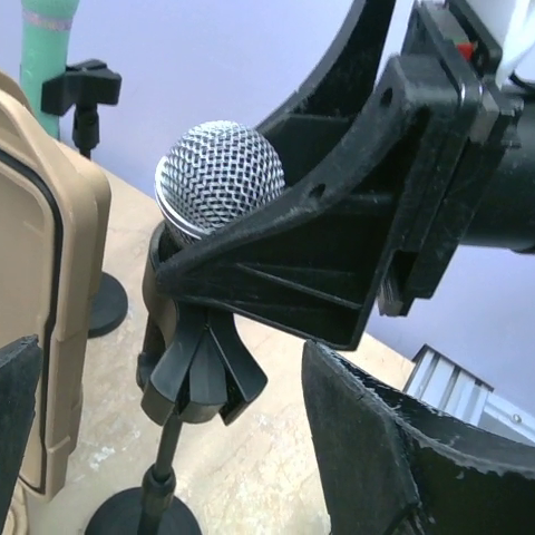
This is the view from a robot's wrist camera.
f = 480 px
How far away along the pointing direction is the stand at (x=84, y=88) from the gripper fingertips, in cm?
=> 30.1 cm
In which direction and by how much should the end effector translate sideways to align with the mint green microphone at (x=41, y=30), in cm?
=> left by 10.5 cm
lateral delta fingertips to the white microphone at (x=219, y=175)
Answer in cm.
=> right by 1.6 cm
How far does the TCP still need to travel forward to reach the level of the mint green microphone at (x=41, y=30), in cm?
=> 28.1 cm
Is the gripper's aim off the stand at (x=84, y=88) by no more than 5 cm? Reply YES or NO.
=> NO
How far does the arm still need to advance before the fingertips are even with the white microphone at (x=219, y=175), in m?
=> 0.057 m
